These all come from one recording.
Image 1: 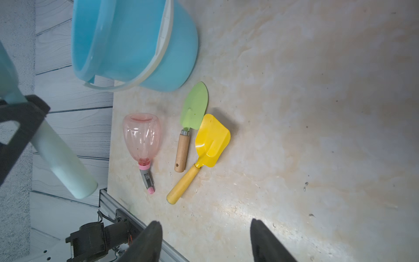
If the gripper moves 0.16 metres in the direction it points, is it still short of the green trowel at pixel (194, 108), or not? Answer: yes
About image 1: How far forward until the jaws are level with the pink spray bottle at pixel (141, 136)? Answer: 0.236 metres
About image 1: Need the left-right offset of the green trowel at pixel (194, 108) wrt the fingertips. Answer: 0.026 metres to the left
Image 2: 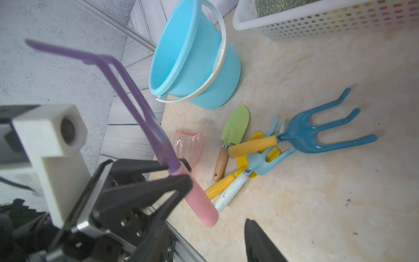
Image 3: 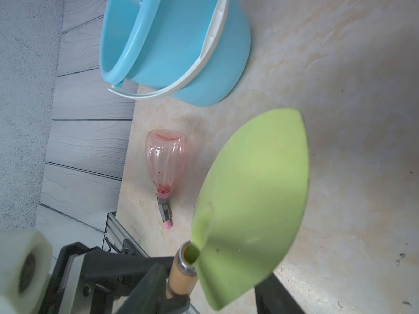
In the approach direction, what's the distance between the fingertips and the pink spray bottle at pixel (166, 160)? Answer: 0.235 metres
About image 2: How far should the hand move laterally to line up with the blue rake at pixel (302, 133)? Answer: 0.152 metres to the right
